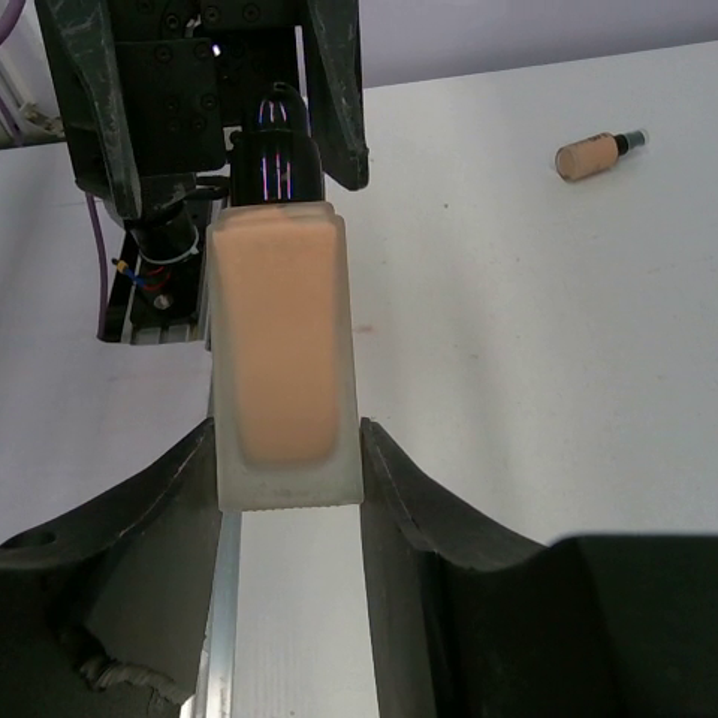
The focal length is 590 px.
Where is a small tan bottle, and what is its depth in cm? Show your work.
Pixel: (591, 156)
Opposite edges: (557, 168), (647, 136)
Apparent size = √((647 − 557)² + (168 − 136)²) = 96 px
Actual size ≈ 10.5 cm
Depth = focal length × actual size / apparent size = 590 × 10.5 / 96 = 64.5 cm
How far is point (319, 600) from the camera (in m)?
0.417
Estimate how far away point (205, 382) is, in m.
0.538
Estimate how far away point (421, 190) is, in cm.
65.1
